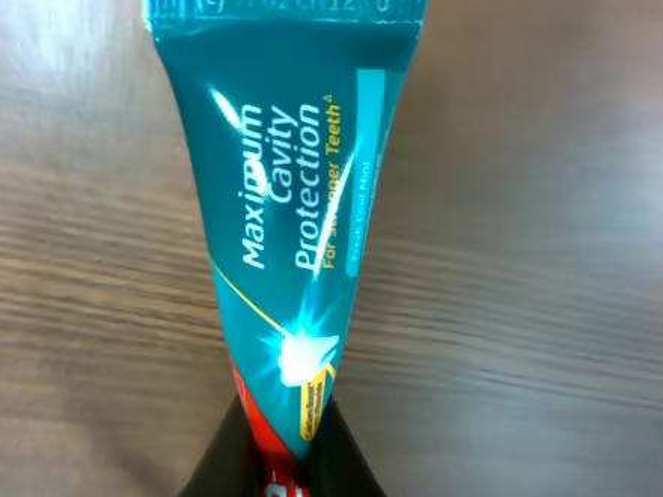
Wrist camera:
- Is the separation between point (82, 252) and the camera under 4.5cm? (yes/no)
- No
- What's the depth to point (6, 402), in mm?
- 119mm
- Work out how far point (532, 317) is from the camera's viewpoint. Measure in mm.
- 135mm
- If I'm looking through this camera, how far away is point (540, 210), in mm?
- 123mm
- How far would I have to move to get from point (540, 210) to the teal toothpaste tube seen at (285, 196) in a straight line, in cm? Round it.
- 9cm
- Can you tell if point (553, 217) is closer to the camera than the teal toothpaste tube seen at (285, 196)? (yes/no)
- No
